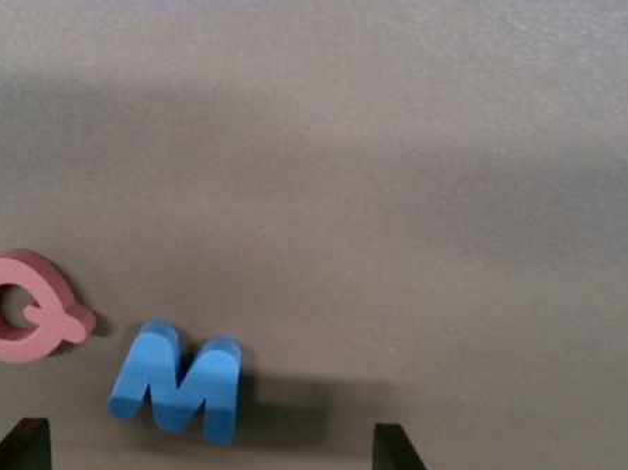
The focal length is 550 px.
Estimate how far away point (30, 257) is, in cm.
15.4
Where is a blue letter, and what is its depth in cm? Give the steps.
Location: (209, 381)
Endpoints: (124, 365), (236, 394)
Size in pixels = √((236 - 124)² + (394 - 365)²) = 116 px
Actual size ≈ 3.3 cm
Distance = focal length × actual size / size in pixels = 550 × 3.3 / 116 = 15.6 cm
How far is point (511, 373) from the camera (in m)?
0.158
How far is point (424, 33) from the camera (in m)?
0.133
